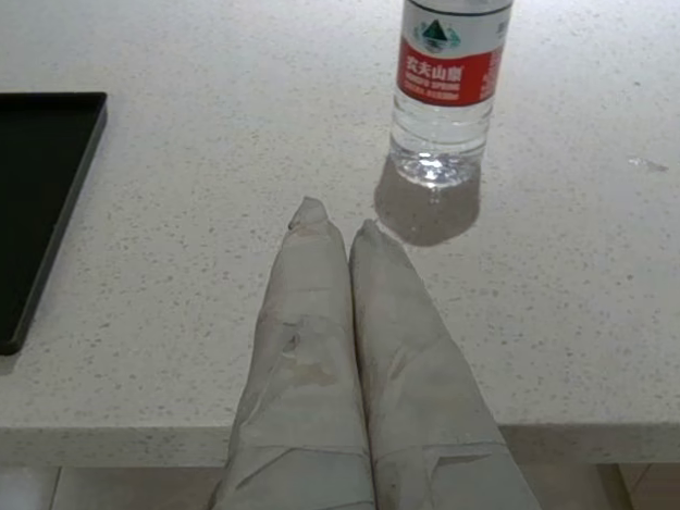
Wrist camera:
Question: Where in the image can you see the tray? If it isn't there, say missing.
Answer: (22,231)

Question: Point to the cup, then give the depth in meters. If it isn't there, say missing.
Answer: missing

Question: Camera-to-spot at (585,73) range?
Answer: 0.578 m

